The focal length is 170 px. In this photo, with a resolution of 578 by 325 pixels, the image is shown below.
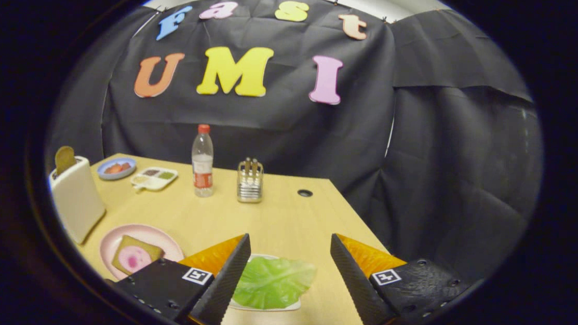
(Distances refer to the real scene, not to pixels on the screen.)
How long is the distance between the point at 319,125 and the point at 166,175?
74.1cm

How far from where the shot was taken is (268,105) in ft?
2.488

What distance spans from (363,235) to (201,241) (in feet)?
1.239

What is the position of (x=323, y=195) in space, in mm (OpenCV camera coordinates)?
(122, 136, 572)

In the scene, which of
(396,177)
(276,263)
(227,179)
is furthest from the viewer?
(396,177)

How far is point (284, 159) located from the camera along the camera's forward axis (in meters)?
0.853

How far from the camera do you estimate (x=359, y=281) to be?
6.6cm

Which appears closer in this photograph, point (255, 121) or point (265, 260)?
point (265, 260)

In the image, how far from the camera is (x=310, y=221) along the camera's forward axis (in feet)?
1.353

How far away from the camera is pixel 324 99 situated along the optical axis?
2.540 ft

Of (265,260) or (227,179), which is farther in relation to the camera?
(227,179)

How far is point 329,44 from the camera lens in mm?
675

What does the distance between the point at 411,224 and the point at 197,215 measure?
2.876 feet

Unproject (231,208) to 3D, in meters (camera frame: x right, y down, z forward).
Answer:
(-0.158, 0.144, 0.425)

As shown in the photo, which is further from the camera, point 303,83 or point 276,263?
point 303,83

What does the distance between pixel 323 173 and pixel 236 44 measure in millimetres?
945

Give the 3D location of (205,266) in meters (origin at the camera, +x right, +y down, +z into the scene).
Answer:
(-0.056, 0.077, 0.077)

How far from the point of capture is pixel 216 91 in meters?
0.697

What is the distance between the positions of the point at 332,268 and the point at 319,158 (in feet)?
2.236

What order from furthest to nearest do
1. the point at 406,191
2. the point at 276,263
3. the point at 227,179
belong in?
the point at 406,191 > the point at 227,179 > the point at 276,263

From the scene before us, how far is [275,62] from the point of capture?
0.689 meters

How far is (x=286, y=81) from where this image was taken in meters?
0.731

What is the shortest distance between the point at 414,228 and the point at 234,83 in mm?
1188
